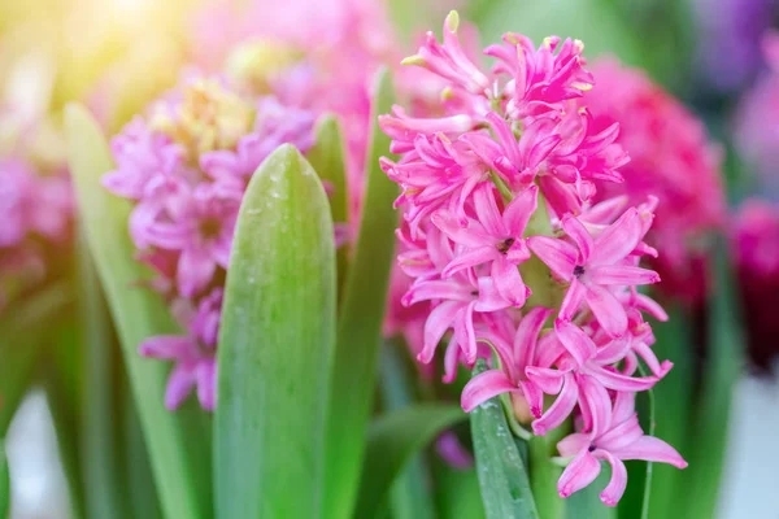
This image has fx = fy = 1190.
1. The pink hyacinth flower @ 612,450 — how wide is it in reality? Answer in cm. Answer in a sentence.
The width across the pink hyacinth flower @ 612,450 works out to 2.7 centimetres.
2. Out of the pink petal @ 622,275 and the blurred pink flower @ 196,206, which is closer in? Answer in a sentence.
Between the pink petal @ 622,275 and the blurred pink flower @ 196,206, the one more in the foreground is the pink petal.
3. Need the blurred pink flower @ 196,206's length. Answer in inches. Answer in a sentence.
At its longest, the blurred pink flower @ 196,206 measures roughly 4.0 inches.
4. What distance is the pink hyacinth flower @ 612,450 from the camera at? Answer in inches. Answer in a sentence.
The pink hyacinth flower @ 612,450 sits 11.9 inches from the camera.
